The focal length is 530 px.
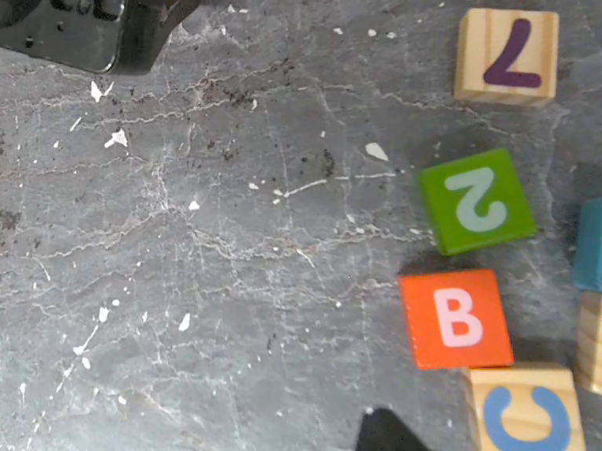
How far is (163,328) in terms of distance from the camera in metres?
0.226

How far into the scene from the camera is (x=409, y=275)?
0.209m

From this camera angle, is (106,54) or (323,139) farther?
(323,139)

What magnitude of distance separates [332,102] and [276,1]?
0.161 ft

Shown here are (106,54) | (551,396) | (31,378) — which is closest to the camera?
(106,54)

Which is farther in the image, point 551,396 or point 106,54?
point 551,396

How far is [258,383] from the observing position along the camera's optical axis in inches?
8.85

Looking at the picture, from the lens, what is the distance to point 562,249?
22.2 cm

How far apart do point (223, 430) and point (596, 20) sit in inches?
8.09

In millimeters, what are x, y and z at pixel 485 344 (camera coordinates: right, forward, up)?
(58, 207, -35)

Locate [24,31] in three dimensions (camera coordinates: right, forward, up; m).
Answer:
(-0.081, 0.137, 0.052)

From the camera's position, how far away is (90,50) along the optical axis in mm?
133

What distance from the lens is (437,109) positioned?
0.224 metres

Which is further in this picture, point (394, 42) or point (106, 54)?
point (394, 42)

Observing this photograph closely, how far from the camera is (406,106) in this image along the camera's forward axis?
8.86 inches

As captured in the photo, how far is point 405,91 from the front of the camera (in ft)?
0.738

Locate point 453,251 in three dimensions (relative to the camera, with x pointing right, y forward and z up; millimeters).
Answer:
(50, 209, -6)

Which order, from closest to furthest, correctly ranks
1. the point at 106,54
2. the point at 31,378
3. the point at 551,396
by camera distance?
the point at 106,54
the point at 551,396
the point at 31,378

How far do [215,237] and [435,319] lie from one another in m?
0.086

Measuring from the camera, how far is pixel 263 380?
22.5 cm

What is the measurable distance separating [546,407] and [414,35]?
130 millimetres

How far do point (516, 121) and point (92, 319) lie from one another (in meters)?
0.187

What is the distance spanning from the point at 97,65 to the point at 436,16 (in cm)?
14.8
